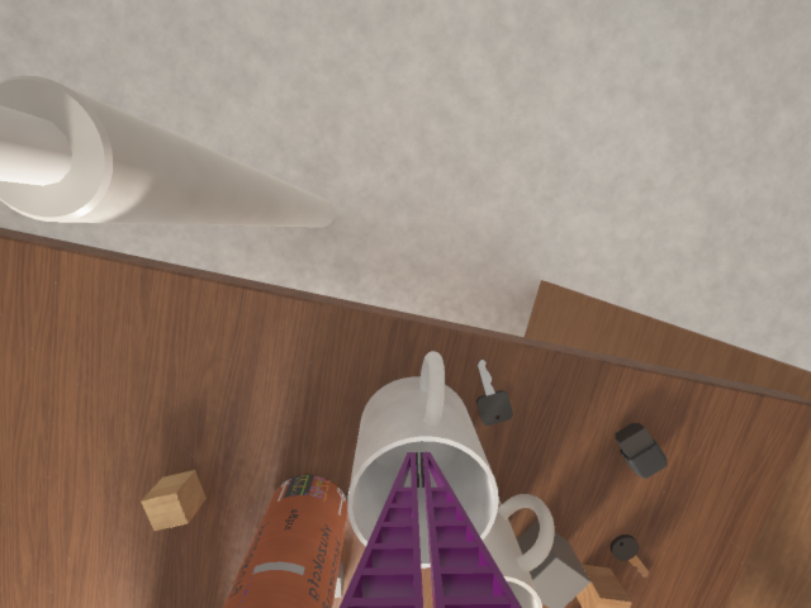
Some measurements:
Query: How far apart are the jaw tips and the block seen at x=602, y=589? Round it.
Result: 29 cm
Query: Where do I need to move, side to side and up and down, to be pointing at point x=113, y=356? Round it.
Result: left 23 cm / up 1 cm
Query: sideways move needed to align with the block seen at x=174, y=500? Round it.
Result: left 18 cm
Query: How much does the wrist need to advance for the fingertips to be even with the can seen at x=294, y=549? Round it.
Result: 5 cm
Query: Please estimate the fingertips' distance from the cube seen at x=555, y=570. Round it.
Result: 22 cm
Query: Compute the lateral displacement of the key seen at x=492, y=400 from the center of the fingertips. Round it.
Result: right 7 cm
Query: how far from the mug seen at x=407, y=423 are the gripper tips right now
Round it.
Result: 6 cm
